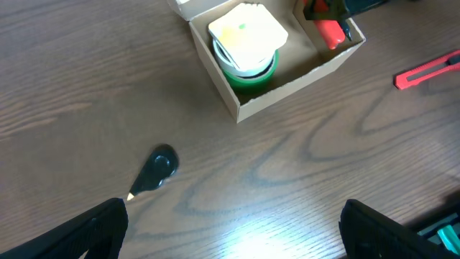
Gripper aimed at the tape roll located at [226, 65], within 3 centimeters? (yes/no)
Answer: yes
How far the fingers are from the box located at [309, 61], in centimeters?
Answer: about 36.4 centimeters
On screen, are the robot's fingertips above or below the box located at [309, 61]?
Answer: below
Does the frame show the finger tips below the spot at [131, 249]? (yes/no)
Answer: no
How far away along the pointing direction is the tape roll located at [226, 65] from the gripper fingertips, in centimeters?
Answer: about 24.9 centimeters
